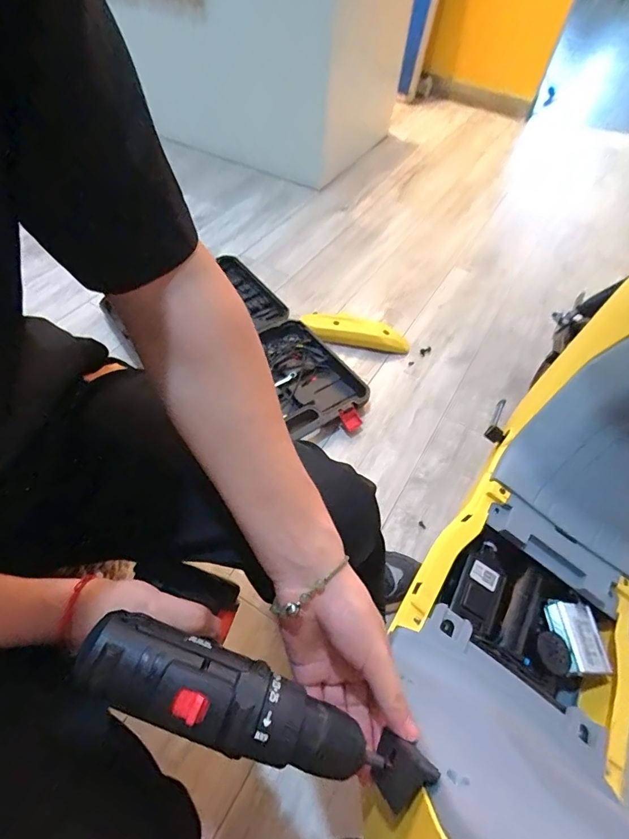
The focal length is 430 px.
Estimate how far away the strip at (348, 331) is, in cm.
112.4
